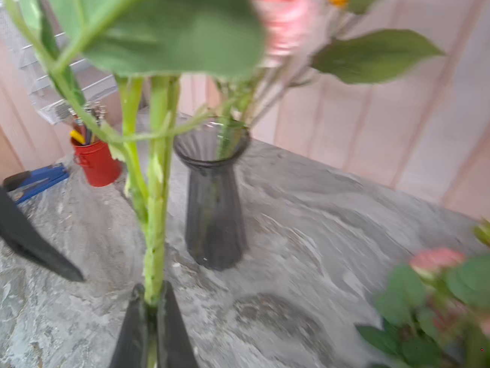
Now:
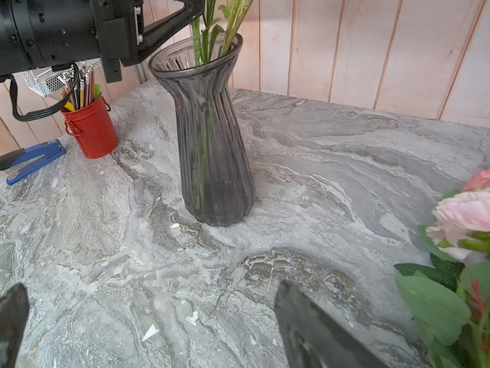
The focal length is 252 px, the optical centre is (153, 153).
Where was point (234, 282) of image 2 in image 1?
[227, 322]
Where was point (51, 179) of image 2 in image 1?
[56, 204]
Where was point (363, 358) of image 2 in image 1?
on the gripper
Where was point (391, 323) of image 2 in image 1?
[346, 366]
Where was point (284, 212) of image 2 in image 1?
[268, 261]
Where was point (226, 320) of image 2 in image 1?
[221, 356]
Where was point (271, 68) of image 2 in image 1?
[262, 120]
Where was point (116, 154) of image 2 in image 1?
[119, 185]
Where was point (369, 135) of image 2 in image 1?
[338, 196]
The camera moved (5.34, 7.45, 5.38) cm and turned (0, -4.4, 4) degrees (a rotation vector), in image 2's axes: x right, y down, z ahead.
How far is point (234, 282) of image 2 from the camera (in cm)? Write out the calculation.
Same point in image 1: (227, 322)
Lens distortion: small, but non-square pixels can throw off triangulation
Depth by eye ≈ 28.9 cm
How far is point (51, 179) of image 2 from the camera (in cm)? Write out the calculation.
Same point in image 1: (56, 204)
Lens distortion: small
Without the rotation = (56, 204) rotated by (0, 4.4, -4) degrees = (81, 209)
Parallax in x = 81 − 51 = 30 px
Pixels from centre = 81 − 153 = -72 px
Depth = (focal length × move right − pixels from centre × move ahead) ÷ parallax = (252 × 5.34 − (-72) × 5.38) ÷ 30 = (1345.68 − (-387.36)) ÷ 30 = 1733.04 ÷ 30 = 57.8 cm
